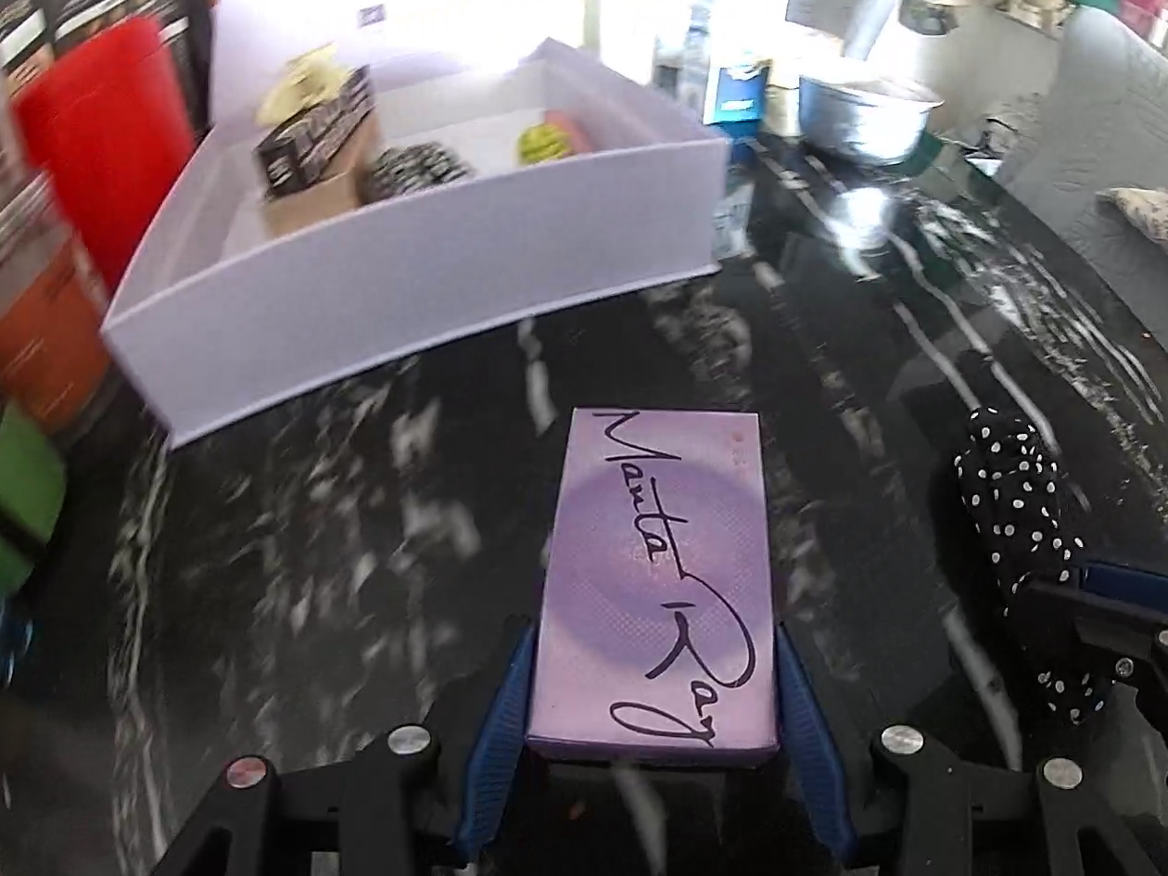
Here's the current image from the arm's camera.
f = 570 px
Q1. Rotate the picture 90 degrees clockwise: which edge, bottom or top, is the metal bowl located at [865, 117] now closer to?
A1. Bottom.

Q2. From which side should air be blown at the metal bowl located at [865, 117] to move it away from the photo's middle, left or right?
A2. Left.

